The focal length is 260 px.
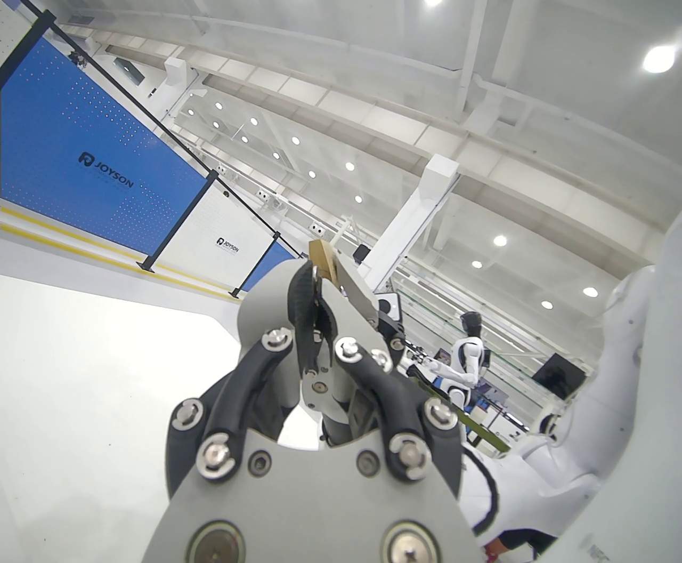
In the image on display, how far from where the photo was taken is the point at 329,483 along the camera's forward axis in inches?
2.57

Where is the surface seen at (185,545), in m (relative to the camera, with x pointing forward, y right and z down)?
(0.053, -0.032, 0.060)

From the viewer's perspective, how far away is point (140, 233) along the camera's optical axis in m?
2.13

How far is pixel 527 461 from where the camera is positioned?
35.8 cm

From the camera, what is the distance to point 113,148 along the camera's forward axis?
1.67 meters

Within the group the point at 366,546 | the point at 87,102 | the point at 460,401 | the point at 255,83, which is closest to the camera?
the point at 366,546

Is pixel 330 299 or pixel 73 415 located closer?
pixel 330 299

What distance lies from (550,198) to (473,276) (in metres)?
2.84

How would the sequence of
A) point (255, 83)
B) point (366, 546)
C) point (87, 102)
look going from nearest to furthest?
point (366, 546) < point (87, 102) < point (255, 83)

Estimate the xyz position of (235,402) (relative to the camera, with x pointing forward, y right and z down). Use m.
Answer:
(0.083, -0.029, 0.039)

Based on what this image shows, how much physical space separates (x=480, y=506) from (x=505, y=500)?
0.05 m

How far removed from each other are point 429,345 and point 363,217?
13.733 feet

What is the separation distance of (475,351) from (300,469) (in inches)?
96.60

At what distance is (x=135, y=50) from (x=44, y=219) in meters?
8.73

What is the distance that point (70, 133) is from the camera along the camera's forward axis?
1.44 meters

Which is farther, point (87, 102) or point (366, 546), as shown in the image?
point (87, 102)

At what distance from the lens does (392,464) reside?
0.07 metres

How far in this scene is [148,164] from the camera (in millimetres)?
1908

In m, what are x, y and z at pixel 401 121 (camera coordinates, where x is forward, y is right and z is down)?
(5.533, 1.751, -3.627)

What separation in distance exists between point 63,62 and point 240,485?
2.32m

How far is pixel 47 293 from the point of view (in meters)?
0.39

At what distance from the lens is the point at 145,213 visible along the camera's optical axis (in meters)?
2.08

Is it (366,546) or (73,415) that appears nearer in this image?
(366,546)
